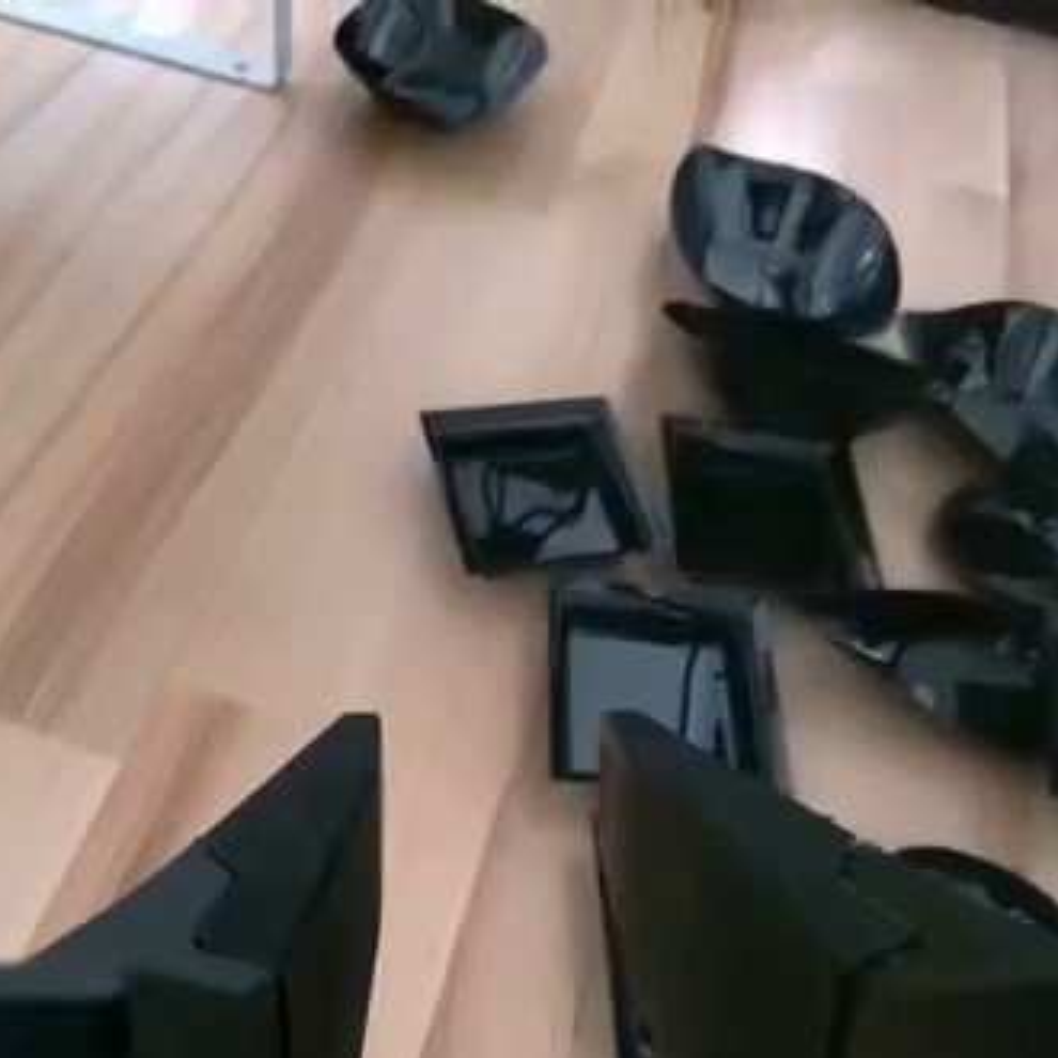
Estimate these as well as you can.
| the square black plate located at (x=533, y=476) est. width | 6cm |
| the square black plate located at (x=533, y=476) z distance from camera | 32cm |
| the dark plate located at (x=783, y=238) z-depth | 40cm |
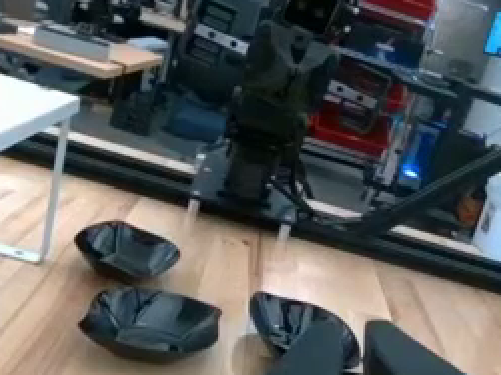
| the black plate located at (x=155, y=325) z distance from camera | 44cm |
| the dark plate located at (x=283, y=315) z-depth | 52cm |
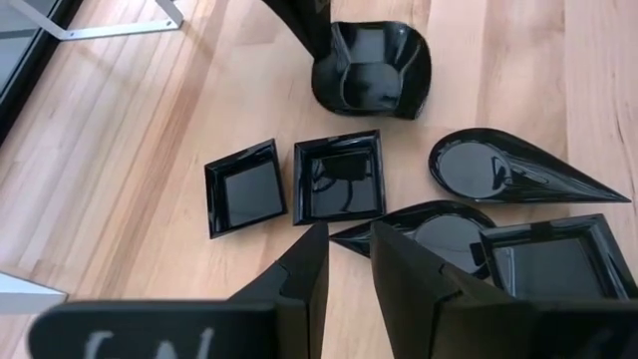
| the black square plate located at (x=554, y=258) z distance from camera | 17cm |
| the dark teardrop plate located at (x=490, y=168) z-depth | 19cm |
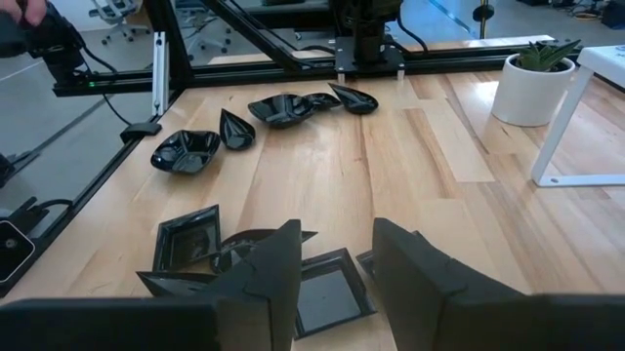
| the square plate located at (x=333, y=301) z distance from camera | 25cm |
| the potted plant z-depth | 39cm |
